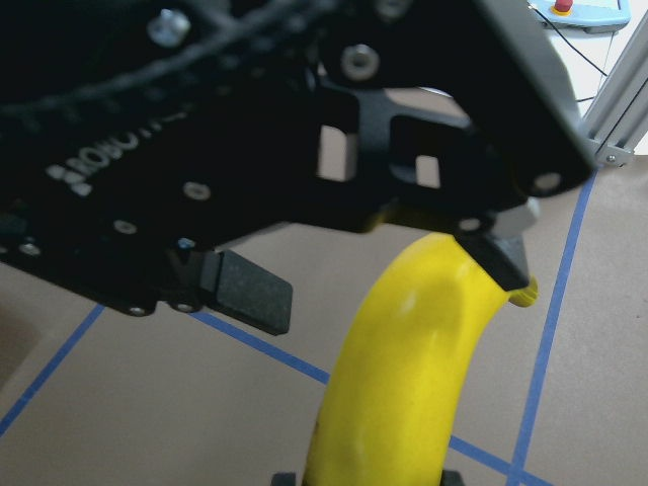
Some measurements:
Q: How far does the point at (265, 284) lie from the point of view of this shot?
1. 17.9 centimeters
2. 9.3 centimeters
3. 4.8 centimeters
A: 1
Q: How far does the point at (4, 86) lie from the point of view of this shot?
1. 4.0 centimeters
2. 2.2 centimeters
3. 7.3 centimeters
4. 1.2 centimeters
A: 3
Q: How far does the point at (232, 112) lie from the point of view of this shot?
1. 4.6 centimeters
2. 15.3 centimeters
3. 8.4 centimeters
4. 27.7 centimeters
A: 3
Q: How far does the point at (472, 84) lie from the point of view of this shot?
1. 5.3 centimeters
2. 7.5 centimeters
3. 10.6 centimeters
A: 2
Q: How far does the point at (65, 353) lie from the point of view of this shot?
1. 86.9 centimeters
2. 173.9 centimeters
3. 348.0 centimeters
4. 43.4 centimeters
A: 4
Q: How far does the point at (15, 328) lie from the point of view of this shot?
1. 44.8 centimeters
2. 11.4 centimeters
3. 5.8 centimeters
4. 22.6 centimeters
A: 1
